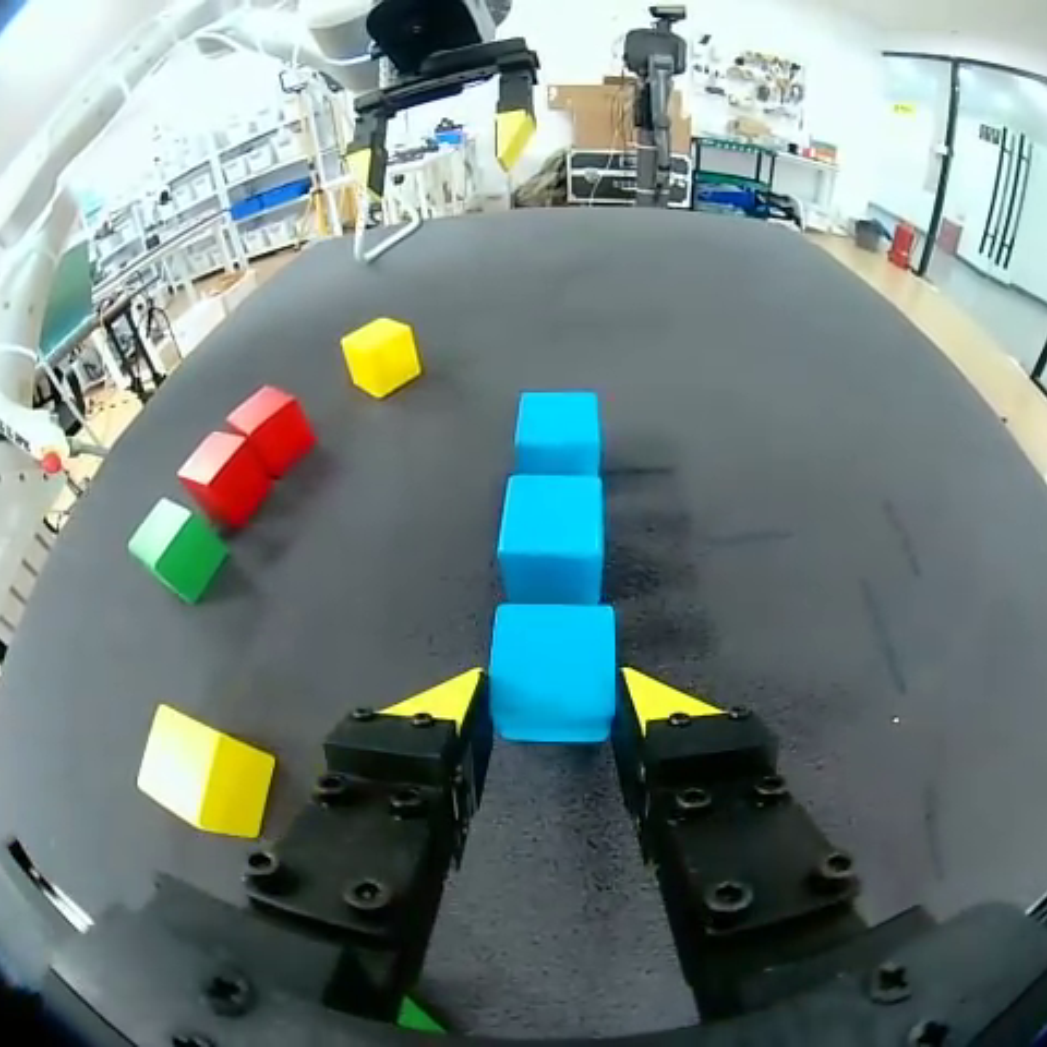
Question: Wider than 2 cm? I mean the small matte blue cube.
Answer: yes

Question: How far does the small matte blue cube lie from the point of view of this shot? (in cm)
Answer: 10.4 cm

